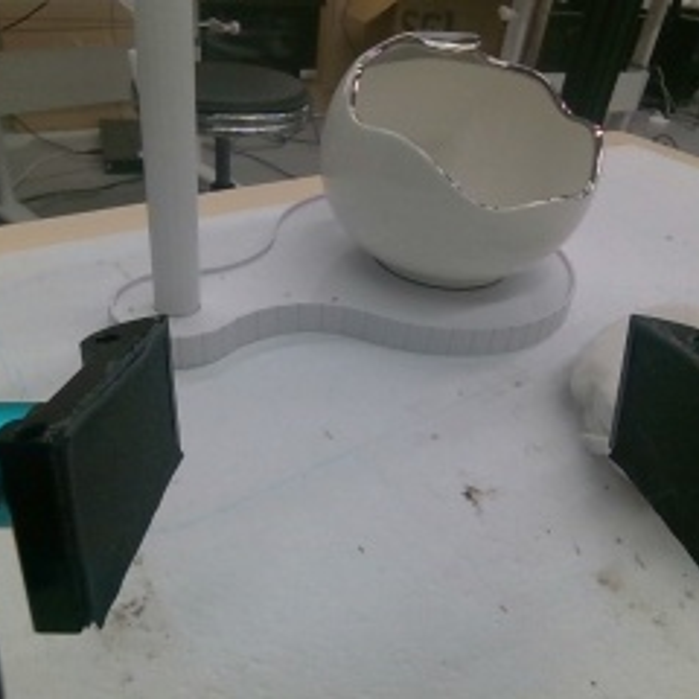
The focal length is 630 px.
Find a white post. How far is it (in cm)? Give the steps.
Location: (161, 68)
Edge pixels: (143, 159), (195, 157)
Span in pixels = √((195 - 143)² + (159 - 157)²) = 52 px
Real span ≈ 1.9 cm
Distance = focal length · real span / span in pixels = 630 · 1.9 / 52 = 23.0 cm
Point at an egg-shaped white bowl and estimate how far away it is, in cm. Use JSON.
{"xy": [458, 152], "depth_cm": 35.5}
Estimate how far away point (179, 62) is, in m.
0.217
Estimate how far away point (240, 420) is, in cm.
24.4
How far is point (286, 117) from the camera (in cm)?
106.8
